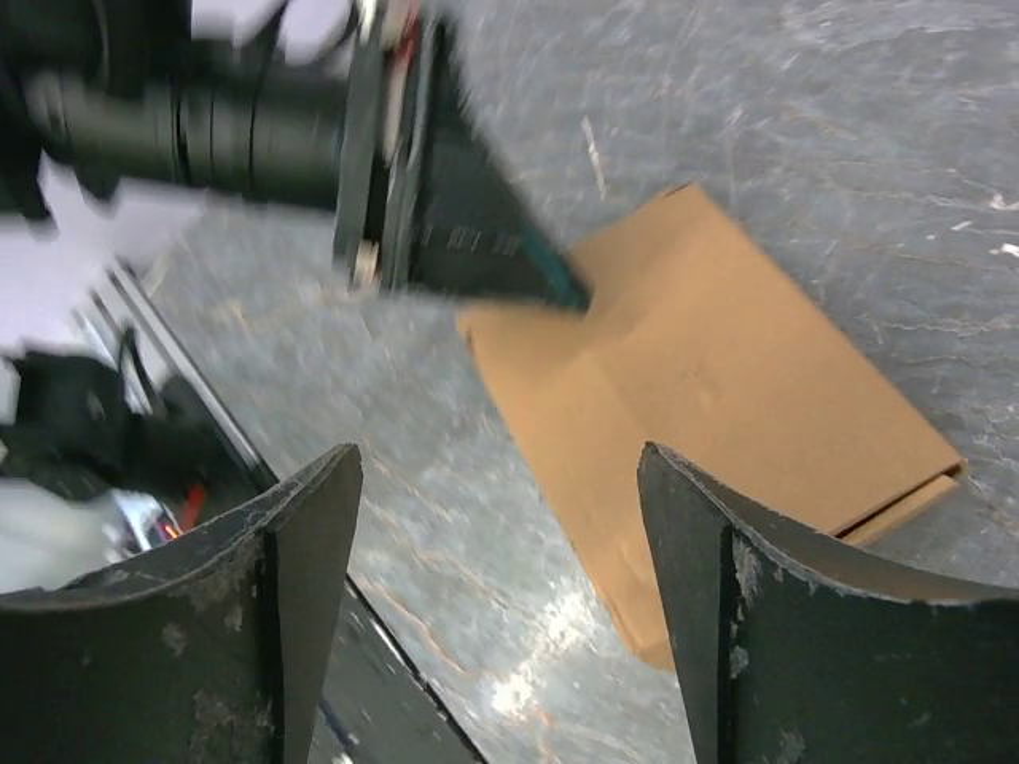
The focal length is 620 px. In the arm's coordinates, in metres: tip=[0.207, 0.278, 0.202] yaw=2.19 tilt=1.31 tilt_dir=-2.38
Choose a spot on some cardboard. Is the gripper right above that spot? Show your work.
Cardboard: pixel (698, 354)
Spot straight below the gripper: (638, 526)
Offset right in the image ~ 0.029 m
Offset up in the image ~ 0.072 m
Image right, in the arm's axes = (cos(yaw), sin(yaw)) = (cos(2.19), sin(2.19)) = (-0.580, 0.814)
Image up, in the arm's axes = (-sin(yaw), cos(yaw)) = (-0.814, -0.580)
Move = offset right * image right + offset up * image up = 0.029 * (-0.580, 0.814) + 0.072 * (-0.814, -0.580) = (-0.075, -0.018) m
Target = tip + move = (0.207, 0.278) + (-0.075, -0.018) = (0.132, 0.260) m
Distance to move = sqrt((-0.075)**2 + (-0.018)**2) = 0.077 m
Lined up (within 0.02 m)? 0.077 >= 0.02, so no
